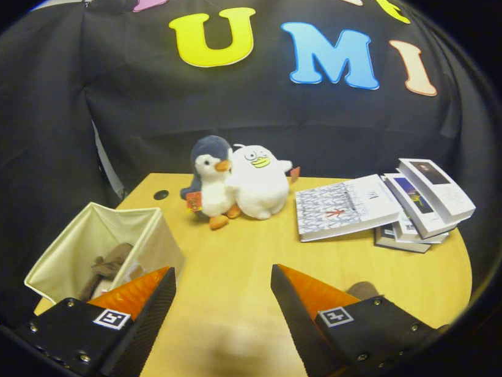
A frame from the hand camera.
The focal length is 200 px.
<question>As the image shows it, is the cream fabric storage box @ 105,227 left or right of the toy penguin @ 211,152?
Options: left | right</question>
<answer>left</answer>
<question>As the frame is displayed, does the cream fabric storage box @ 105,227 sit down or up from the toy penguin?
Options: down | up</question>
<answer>down</answer>
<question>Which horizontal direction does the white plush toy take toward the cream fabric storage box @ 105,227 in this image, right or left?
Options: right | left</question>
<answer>left</answer>
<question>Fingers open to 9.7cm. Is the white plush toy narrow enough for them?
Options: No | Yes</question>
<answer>No</answer>
